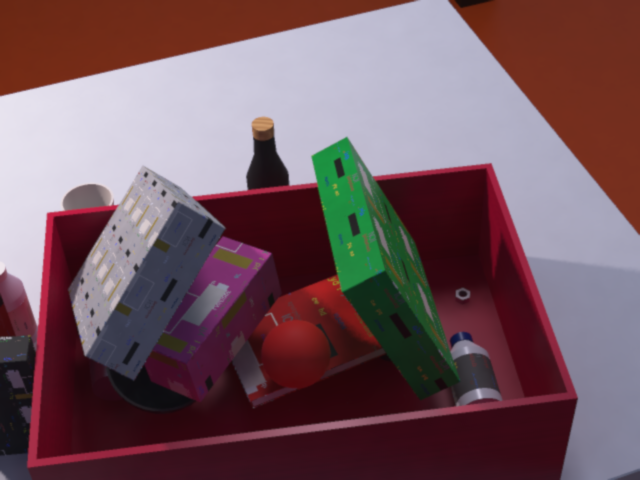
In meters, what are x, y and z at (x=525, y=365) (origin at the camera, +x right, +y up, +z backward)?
(0.261, -0.159, -1.376)

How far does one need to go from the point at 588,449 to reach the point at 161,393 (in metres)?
0.54

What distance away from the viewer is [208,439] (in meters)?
1.17

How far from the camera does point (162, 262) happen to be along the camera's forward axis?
1.16 metres

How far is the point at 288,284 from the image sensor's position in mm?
1556

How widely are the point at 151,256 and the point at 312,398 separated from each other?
1.188 feet

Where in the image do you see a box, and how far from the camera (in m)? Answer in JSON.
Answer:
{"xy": [382, 270], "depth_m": 1.167}

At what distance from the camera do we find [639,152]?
317.7cm

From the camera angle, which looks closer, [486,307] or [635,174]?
[486,307]

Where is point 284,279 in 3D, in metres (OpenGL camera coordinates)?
(-0.051, -0.057, -1.563)

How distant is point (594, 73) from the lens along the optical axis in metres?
3.46

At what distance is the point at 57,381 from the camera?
1327 mm

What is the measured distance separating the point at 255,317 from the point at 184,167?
47.4cm

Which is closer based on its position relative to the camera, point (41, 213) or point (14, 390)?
point (14, 390)

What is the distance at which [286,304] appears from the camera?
1459 millimetres

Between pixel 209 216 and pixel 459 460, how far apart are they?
40.1 centimetres

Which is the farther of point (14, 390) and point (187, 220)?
point (14, 390)

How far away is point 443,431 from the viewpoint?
3.949 ft
